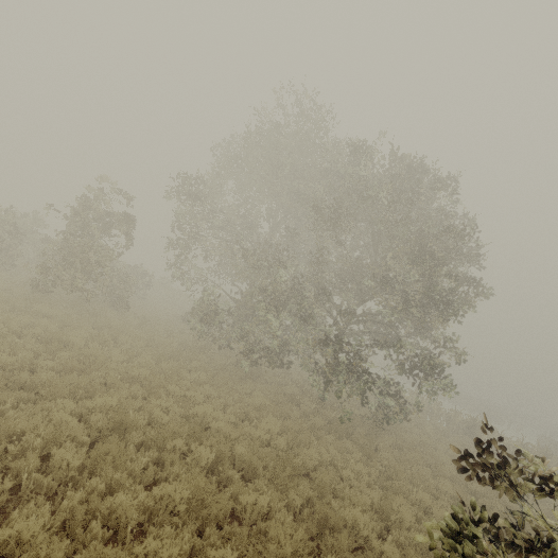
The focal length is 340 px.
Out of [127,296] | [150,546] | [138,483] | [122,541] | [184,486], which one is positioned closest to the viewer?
[150,546]

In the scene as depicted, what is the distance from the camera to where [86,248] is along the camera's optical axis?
15.9m

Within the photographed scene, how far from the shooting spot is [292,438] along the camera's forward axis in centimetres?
1059

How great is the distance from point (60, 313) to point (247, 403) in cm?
839

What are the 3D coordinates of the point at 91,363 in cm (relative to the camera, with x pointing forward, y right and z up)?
(1039, -556, -253)

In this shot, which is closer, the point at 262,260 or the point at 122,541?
the point at 122,541

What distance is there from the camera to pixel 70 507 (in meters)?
5.09

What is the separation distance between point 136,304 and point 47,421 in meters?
17.2

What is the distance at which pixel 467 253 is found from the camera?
46.1ft

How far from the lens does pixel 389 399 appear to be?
13911mm

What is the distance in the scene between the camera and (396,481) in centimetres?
956

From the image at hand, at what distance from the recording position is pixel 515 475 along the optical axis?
4007 mm

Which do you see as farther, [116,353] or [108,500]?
[116,353]

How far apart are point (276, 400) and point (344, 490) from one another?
5649 mm

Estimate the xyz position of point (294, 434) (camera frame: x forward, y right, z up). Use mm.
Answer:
(10775, 521, -5006)

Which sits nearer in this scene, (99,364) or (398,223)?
(99,364)

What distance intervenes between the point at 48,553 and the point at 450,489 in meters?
11.2

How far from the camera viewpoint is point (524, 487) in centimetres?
413

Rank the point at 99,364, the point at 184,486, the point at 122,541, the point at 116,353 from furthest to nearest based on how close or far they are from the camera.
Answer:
the point at 116,353
the point at 99,364
the point at 184,486
the point at 122,541

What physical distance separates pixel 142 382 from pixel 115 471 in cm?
443

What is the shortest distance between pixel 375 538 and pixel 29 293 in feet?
53.6

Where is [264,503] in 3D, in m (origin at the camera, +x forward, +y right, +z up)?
(6.31, -0.25, -4.23)
